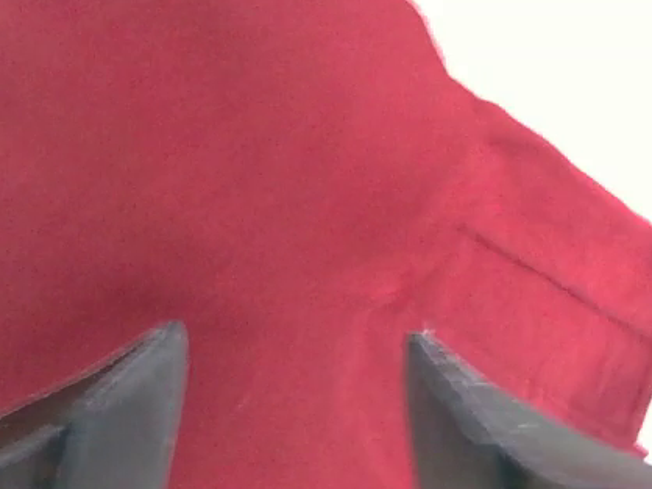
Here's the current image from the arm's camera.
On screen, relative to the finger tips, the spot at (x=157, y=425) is lower.
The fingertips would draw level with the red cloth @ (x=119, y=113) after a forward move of 4.5 inches.
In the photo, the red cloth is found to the left of the gripper.
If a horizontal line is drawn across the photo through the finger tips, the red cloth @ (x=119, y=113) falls above it.
